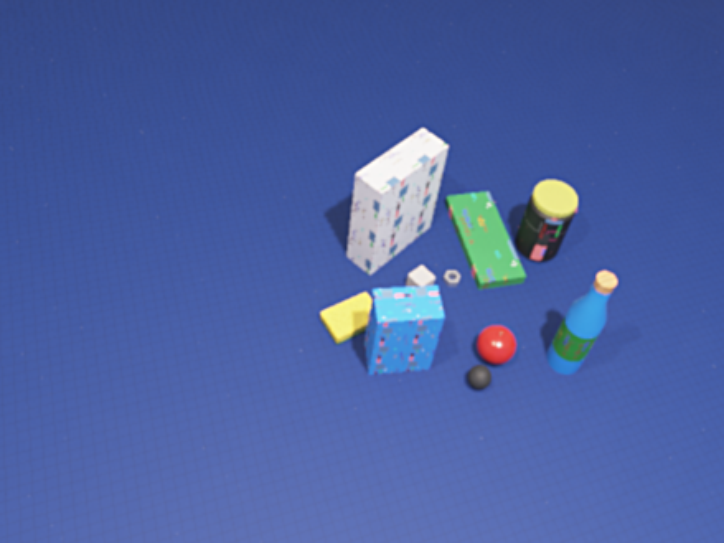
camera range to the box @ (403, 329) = 114 centimeters
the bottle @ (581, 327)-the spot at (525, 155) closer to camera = the bottle @ (581, 327)
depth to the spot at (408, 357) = 121 centimeters
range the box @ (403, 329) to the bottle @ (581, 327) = 28 centimeters
